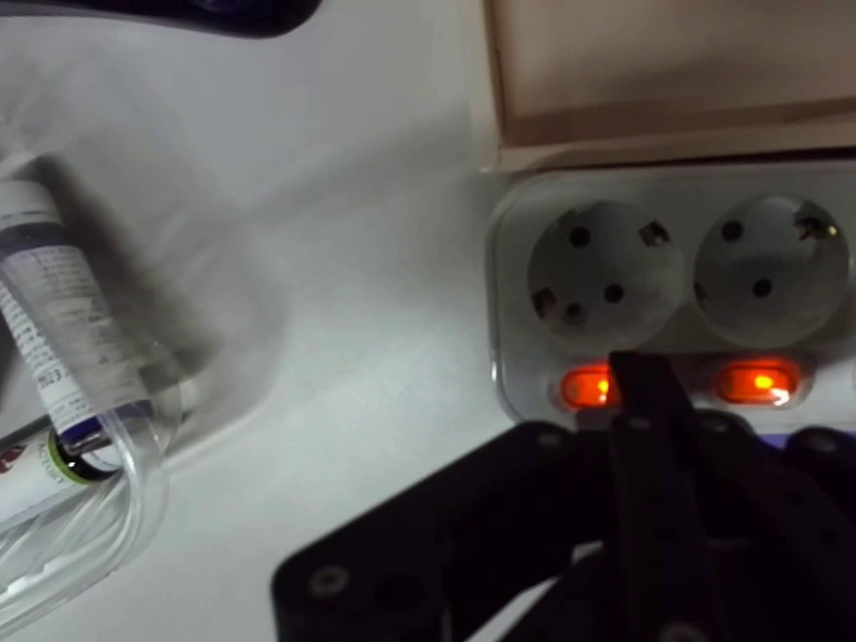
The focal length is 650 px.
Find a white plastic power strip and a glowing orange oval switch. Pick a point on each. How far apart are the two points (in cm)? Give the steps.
White plastic power strip: at (854, 335), depth ≈ 16.9 cm
Glowing orange oval switch: at (584, 386), depth ≈ 17.3 cm
Offset across the image ≈ 7.1 cm
Depth offset = 17.3 − 16.9 = 0.4 cm
Distance = √(offset across the image² + depth offset²) = √(7.1² + 0.4²) = 7.1 cm
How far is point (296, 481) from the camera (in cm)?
22.9
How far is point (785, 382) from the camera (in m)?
0.172
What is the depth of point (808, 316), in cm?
17.2
